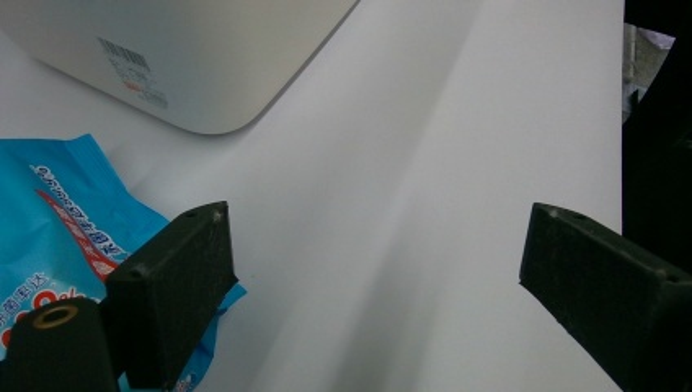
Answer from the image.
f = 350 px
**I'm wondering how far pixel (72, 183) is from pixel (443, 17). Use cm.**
Looks like 28.0 cm.

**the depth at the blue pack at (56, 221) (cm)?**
Maybe 11.4 cm.

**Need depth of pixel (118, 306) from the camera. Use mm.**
Close to 63 mm.

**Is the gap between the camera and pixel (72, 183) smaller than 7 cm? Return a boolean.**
false

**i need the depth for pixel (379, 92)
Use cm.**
That's 24.0 cm.

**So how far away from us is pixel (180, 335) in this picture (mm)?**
About 73 mm from the camera.

